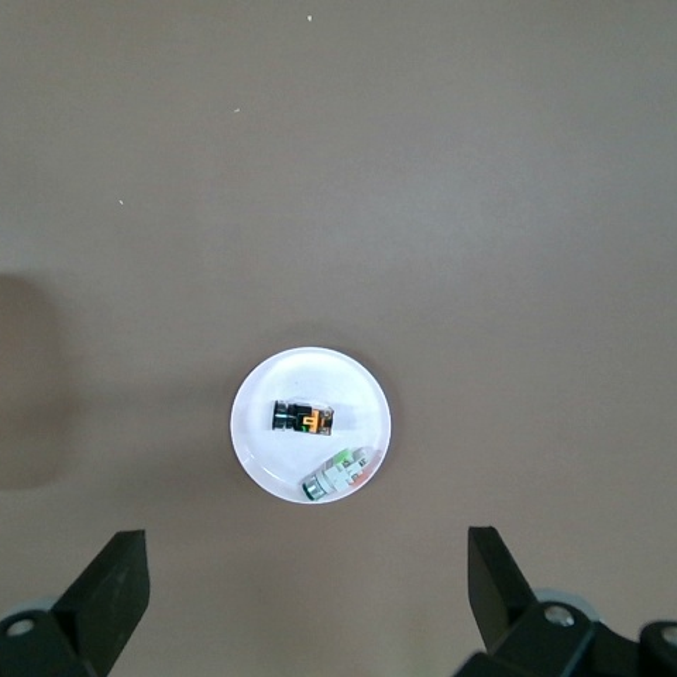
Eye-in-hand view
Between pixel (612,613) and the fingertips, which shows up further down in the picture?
pixel (612,613)

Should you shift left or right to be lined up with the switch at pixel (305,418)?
left

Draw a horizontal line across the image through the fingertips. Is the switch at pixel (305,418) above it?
yes

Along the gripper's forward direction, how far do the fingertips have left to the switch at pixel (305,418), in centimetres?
43.9 centimetres

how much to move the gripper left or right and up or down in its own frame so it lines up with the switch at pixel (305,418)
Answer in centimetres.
left 2.7 centimetres; down 7.8 centimetres

